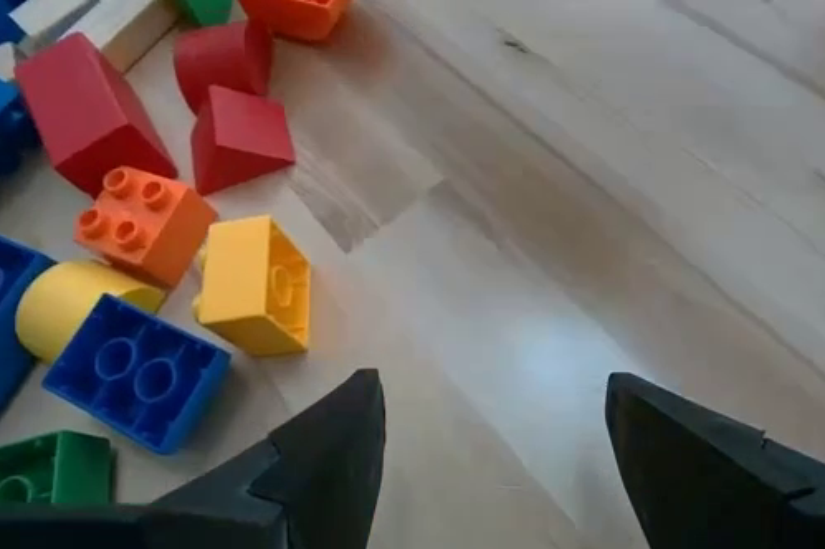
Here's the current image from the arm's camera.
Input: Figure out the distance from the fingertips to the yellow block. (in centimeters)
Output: About 7.9 centimeters
